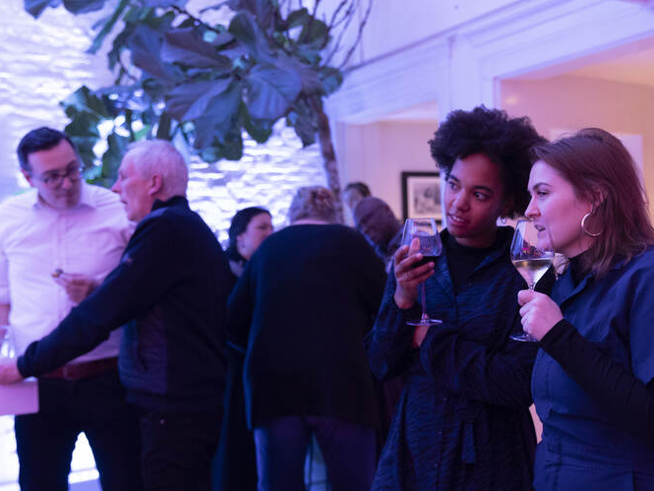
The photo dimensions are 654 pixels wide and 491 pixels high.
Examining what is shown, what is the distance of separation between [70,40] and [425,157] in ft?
8.65

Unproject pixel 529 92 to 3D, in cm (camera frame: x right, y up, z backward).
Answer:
(104, 78, -385)

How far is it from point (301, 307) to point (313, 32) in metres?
2.32

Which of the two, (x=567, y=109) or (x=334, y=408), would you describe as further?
(x=567, y=109)

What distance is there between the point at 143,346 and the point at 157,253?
0.93 ft

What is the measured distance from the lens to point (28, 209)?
104 inches

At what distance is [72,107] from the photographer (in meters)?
4.25

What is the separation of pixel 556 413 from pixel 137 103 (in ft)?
11.8

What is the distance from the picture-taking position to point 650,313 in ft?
3.90

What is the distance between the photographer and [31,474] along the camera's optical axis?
2.46m

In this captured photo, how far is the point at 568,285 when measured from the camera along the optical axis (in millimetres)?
1430

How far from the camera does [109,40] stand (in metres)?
4.64

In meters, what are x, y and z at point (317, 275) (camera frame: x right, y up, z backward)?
(-0.04, -0.11, -2.76)

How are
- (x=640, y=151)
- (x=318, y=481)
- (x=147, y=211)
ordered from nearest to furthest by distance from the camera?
1. (x=147, y=211)
2. (x=318, y=481)
3. (x=640, y=151)

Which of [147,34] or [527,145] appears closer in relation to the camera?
[527,145]

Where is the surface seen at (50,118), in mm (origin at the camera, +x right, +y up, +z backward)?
(-1604, 737, -4460)

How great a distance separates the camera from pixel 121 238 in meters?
2.69

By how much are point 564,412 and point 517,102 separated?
109 inches

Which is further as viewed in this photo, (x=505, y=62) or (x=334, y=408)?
(x=505, y=62)

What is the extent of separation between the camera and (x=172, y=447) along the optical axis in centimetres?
223

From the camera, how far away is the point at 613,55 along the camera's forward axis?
3.31 metres

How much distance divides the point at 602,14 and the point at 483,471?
90.7 inches

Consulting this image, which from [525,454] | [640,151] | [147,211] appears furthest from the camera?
[640,151]
